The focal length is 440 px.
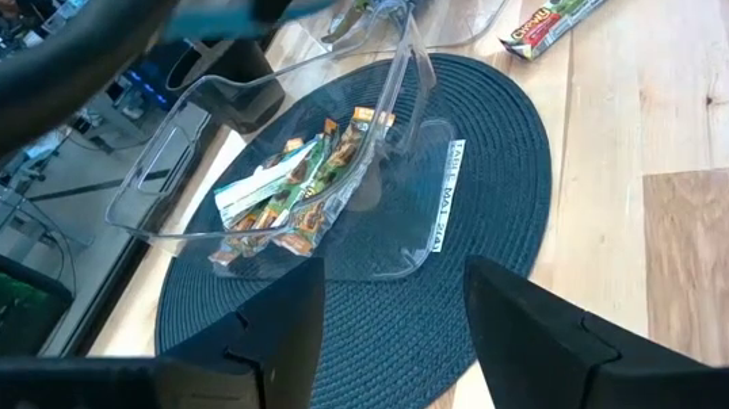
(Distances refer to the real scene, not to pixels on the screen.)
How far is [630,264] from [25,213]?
140.99 inches

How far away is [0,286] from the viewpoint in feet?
7.30

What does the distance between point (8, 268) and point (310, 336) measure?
9.554 ft

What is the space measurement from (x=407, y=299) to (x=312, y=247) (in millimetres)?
96

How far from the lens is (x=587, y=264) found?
23.5 cm

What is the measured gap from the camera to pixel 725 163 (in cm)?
22.9

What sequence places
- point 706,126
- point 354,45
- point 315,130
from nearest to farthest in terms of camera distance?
point 706,126 → point 315,130 → point 354,45

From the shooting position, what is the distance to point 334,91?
0.49 metres

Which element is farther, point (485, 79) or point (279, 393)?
point (485, 79)

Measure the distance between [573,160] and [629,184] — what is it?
3.7 cm

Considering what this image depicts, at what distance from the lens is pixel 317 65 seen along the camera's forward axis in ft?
1.78

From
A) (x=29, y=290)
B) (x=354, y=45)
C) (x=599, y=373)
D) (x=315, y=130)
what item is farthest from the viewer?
(x=29, y=290)

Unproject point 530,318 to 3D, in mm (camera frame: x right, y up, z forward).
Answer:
(27, -19, 73)

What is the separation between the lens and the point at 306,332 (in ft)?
0.28

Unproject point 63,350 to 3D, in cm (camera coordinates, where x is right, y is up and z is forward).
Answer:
(-31.2, -15.1, 44.5)

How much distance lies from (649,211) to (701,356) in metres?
0.08

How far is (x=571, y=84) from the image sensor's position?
316 mm

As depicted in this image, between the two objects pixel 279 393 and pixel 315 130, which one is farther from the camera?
pixel 315 130

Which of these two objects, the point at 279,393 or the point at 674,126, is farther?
the point at 674,126

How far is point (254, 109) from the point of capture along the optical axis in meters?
0.51

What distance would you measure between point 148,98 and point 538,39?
3560mm

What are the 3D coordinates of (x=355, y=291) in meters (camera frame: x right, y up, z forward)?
(-0.006, -0.060, 0.305)

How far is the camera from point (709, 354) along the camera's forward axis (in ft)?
0.61
